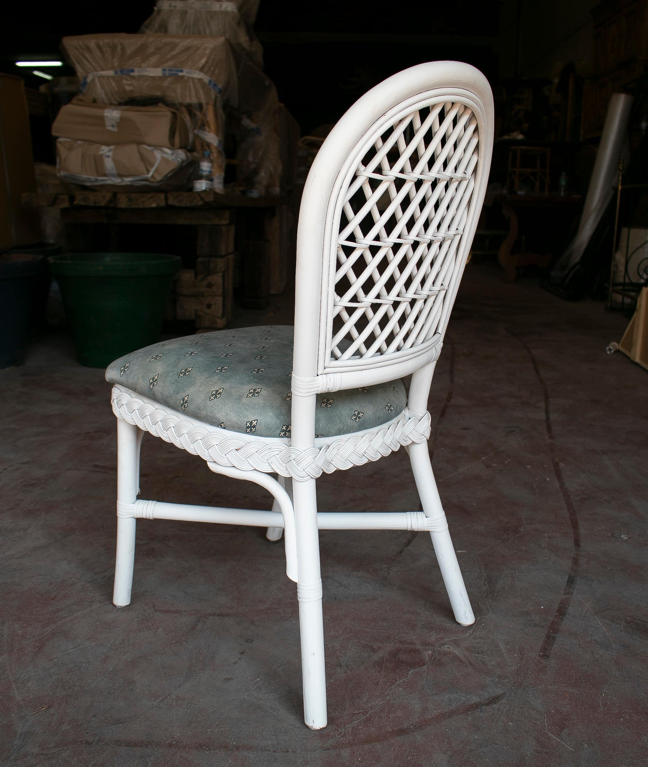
From the camera, how far is the surface at <265, 405>? Roughly is fine.
1.8 metres
What is the distance between the camera and the wooden furniture piece at <332, 347>? Roughly is fine.
1.7 metres
Estimate how far from the lens the upholstered seat cushion is. Roughly is fine.
1.8 metres
Quick one: depth of the surface at <397, 435>? Roughly is fine.
1.9 metres
From the camera, how far is the surface at <623, 654>? Roughly is fine.
1.9 metres
